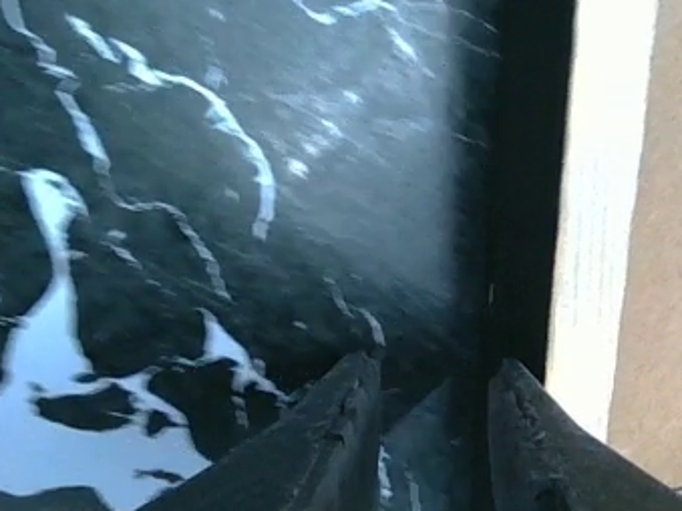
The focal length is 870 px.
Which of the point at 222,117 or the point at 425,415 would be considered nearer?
the point at 222,117

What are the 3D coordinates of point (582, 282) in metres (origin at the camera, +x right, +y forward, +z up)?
(0.041, 0.143, -0.005)

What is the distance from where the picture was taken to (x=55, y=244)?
4.96 inches

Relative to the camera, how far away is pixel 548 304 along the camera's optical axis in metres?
0.14

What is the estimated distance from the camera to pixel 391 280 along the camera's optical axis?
0.15 m

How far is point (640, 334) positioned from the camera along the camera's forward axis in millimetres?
168

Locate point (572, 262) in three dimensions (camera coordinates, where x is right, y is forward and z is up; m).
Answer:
(0.039, 0.141, -0.001)

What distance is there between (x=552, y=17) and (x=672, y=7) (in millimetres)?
30

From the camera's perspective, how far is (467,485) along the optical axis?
16.8cm

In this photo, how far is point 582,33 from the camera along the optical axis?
0.423 ft

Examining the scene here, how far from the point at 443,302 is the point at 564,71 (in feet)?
0.15

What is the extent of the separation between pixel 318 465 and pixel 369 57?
0.217 ft

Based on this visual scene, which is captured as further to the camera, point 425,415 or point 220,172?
point 425,415

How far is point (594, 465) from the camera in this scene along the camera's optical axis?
0.09 meters

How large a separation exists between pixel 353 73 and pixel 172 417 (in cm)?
6.1

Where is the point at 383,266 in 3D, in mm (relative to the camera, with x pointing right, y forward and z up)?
(8, 146, -2)

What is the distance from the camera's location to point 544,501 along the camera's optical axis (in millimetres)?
83

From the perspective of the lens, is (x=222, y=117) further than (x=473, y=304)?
No

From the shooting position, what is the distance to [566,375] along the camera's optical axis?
14.5 cm

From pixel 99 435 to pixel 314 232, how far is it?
1.77 inches

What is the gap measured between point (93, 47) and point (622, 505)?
8.8 centimetres
